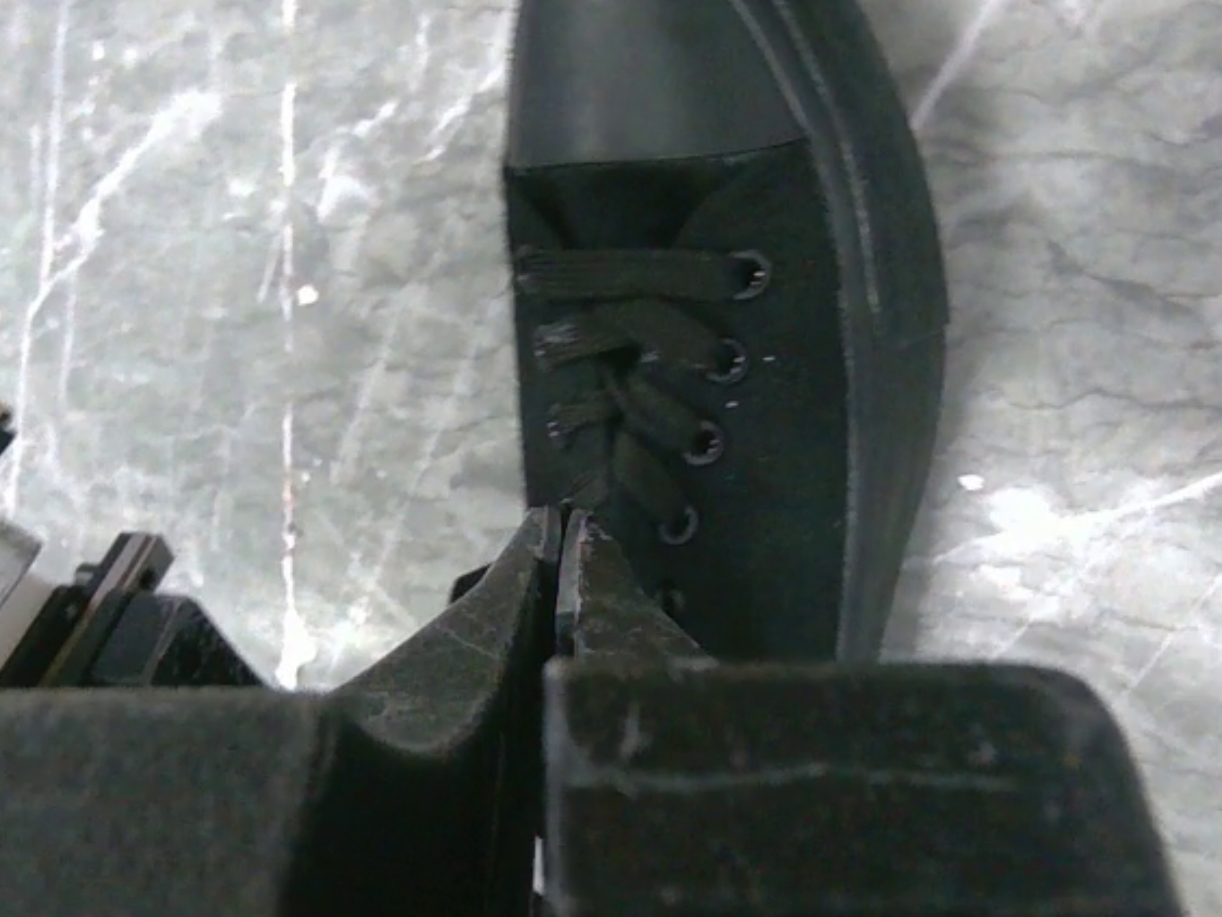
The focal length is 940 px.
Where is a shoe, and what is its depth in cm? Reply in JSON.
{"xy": [722, 220], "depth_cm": 16.5}
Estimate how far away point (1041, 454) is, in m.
0.185
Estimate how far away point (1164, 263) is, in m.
0.167
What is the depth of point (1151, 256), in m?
0.168
